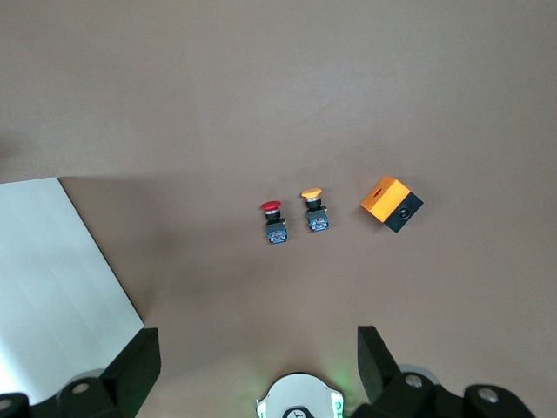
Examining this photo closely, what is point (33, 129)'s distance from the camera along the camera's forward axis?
63.8cm

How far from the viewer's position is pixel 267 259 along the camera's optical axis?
2.226 feet

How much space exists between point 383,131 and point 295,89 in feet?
0.591

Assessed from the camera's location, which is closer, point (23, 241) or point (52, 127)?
point (23, 241)

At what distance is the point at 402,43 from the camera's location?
595 mm

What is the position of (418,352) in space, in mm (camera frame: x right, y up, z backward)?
(292, -301, -710)

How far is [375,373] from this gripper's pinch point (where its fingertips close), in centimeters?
6.3

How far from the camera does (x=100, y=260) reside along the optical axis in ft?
2.183

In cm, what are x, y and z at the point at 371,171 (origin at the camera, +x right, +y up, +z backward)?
(17.2, 7.5, -64.0)

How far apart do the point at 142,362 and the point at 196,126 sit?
0.555 meters

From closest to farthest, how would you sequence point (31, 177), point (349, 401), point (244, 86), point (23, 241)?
1. point (23, 241)
2. point (244, 86)
3. point (31, 177)
4. point (349, 401)

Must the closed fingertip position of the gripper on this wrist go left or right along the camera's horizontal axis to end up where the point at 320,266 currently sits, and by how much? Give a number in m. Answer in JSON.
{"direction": "right", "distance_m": 0.091}

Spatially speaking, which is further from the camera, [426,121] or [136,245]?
[136,245]

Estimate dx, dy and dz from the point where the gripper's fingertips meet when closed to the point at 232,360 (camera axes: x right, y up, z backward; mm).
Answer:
(-92, -265, -560)

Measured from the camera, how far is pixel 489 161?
24.83 inches

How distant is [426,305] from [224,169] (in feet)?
1.617

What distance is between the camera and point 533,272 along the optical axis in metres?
0.670

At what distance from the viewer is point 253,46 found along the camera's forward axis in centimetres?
60.2

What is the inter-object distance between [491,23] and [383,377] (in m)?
0.695

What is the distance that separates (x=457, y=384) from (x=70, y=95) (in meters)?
0.982

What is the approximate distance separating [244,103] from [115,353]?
508 millimetres

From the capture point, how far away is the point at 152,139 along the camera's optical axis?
638 mm

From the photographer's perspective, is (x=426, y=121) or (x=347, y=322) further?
(x=347, y=322)

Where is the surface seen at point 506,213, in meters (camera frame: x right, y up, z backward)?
(0.440, -0.007, -0.649)

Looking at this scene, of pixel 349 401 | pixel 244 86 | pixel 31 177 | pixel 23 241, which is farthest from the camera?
pixel 349 401

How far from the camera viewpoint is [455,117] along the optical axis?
61.7cm

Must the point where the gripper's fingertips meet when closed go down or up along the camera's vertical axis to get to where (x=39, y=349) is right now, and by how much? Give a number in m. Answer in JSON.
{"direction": "down", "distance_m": 0.134}
